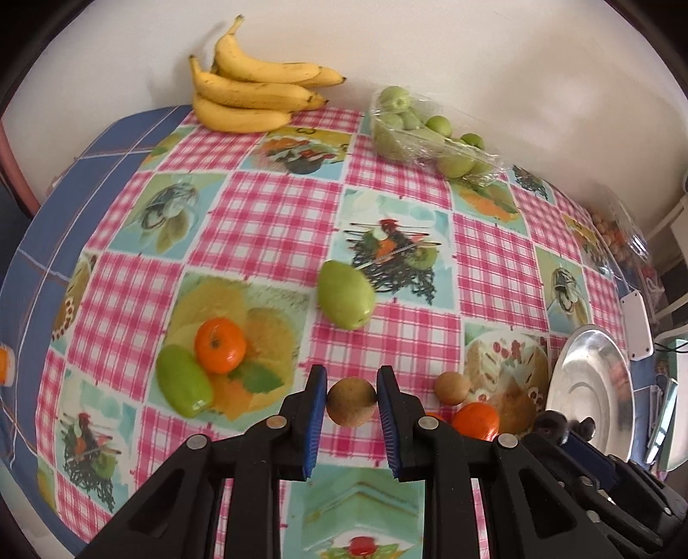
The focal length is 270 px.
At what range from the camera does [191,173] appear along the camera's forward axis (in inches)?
9.55

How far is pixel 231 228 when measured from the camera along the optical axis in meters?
0.221

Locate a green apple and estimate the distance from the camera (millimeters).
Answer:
(345, 295), 174 millimeters

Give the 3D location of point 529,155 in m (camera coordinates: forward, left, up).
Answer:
(0.338, -0.328, 0.267)

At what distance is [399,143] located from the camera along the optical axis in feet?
0.822

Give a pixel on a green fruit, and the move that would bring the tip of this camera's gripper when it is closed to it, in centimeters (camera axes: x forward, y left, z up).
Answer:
(183, 386), offset (0.7, 10.4, -1.8)

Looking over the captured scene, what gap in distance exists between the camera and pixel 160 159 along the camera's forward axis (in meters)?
0.251

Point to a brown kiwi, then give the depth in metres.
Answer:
[351,401], 0.116 metres

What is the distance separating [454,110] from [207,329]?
0.434 m

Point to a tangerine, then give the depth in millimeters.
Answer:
(220, 345), 155 millimeters

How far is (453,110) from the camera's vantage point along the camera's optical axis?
1.001 ft

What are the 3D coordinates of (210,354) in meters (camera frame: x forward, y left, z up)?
(0.152, 0.090, -0.034)

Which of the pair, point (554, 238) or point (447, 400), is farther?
point (554, 238)

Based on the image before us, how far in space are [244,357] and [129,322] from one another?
117mm

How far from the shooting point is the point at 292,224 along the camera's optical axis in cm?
23.0

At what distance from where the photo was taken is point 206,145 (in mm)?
269

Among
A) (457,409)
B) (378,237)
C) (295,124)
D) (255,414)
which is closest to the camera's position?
(255,414)

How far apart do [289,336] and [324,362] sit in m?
0.032

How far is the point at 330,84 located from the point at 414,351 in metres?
0.374

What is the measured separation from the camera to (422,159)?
0.271 m

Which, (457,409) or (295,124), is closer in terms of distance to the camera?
(457,409)
